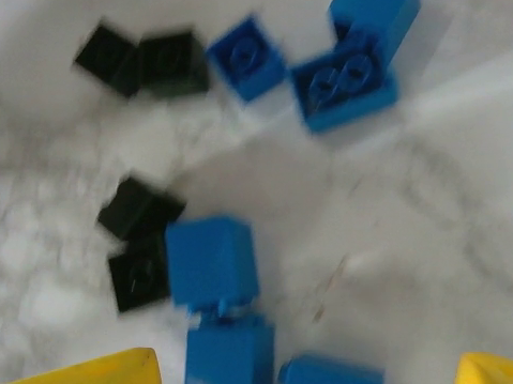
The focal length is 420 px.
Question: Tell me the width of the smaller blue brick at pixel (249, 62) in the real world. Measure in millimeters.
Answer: Approx. 31 millimeters

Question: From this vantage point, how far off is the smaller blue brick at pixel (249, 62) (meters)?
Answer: Approx. 0.217 meters

